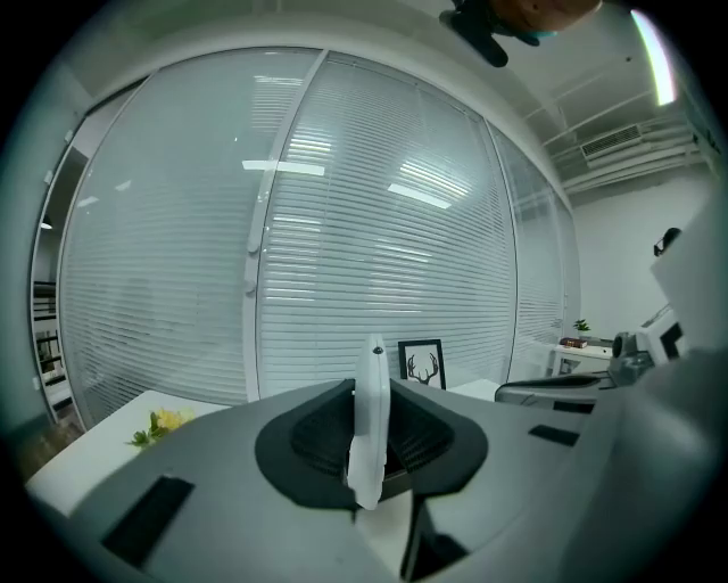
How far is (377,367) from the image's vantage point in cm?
8.9

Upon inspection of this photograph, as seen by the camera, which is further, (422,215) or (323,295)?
(422,215)

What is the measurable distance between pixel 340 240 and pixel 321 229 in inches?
2.44

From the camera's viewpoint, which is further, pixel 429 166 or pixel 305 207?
pixel 429 166

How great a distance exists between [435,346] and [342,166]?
64.8 cm

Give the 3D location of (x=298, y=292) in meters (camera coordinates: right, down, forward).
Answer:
(-0.177, -0.001, 0.430)

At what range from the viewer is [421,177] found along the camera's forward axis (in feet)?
1.842

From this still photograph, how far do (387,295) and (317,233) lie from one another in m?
0.266

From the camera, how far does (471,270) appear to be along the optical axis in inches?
24.82

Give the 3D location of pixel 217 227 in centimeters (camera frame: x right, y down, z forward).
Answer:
(-39.0, -17.1, 35.2)

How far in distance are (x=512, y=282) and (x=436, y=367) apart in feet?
2.136

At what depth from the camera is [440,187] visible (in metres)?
0.591

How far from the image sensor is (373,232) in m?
0.498

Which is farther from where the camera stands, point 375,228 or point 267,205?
point 375,228

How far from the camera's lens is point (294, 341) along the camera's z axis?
0.423m

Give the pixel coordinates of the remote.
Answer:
[370,438]

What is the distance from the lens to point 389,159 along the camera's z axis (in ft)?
1.710

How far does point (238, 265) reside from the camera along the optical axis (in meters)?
0.371
